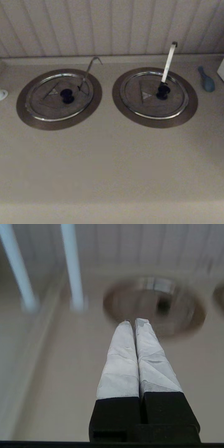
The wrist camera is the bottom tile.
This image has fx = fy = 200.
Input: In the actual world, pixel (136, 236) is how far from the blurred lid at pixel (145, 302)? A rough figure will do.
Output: 25 centimetres
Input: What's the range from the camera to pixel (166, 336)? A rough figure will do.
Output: 53 centimetres
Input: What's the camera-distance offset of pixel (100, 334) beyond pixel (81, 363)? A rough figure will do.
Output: 7 centimetres
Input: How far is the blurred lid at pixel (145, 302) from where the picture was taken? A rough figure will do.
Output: 64 centimetres
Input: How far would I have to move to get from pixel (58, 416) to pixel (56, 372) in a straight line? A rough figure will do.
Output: 10 centimetres
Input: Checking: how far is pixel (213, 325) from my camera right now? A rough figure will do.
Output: 56 centimetres
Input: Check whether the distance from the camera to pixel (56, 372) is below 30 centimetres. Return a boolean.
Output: false
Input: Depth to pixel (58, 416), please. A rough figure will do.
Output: 37 centimetres
